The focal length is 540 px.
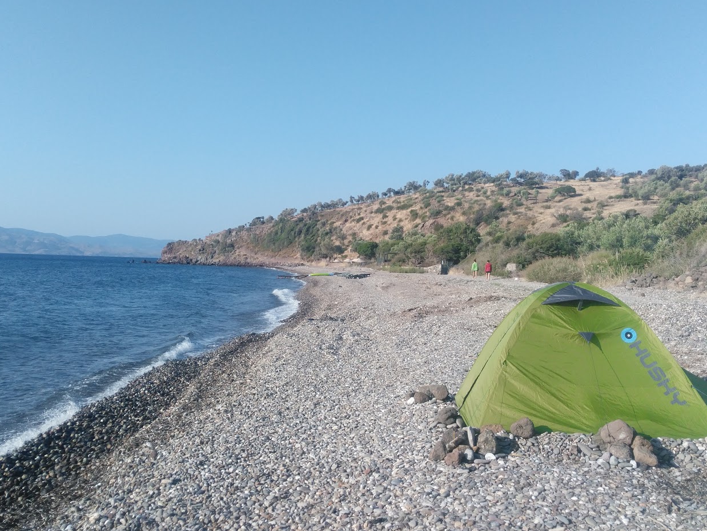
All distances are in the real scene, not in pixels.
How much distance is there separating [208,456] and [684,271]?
23.2 meters

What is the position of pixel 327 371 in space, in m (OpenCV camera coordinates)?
(-0.64, 2.61, 13.24)

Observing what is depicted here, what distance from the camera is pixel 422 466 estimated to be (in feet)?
22.0

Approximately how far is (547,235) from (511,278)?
16.7ft

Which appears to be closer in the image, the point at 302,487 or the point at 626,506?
the point at 626,506

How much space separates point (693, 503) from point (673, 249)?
80.4ft

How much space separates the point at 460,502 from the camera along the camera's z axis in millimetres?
5736

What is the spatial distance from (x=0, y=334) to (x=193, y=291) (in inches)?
921

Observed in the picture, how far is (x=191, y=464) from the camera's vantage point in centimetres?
786

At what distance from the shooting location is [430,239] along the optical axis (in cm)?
5855

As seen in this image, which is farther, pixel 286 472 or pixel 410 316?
pixel 410 316

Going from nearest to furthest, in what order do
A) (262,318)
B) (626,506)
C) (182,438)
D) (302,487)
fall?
(626,506) → (302,487) → (182,438) → (262,318)

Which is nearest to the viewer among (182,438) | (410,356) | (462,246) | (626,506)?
(626,506)

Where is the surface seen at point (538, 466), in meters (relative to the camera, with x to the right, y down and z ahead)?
(2.17, 2.36, 6.35)

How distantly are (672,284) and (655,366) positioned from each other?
19.0 metres

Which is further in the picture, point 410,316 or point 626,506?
point 410,316

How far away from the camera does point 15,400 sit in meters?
12.8

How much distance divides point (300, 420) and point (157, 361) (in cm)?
934

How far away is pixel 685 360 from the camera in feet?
34.9

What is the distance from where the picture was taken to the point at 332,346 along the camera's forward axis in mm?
16841

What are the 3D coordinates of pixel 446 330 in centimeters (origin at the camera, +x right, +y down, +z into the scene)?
(290, 203, 1673)

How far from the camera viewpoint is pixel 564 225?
161 ft

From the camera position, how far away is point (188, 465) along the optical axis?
7837 millimetres
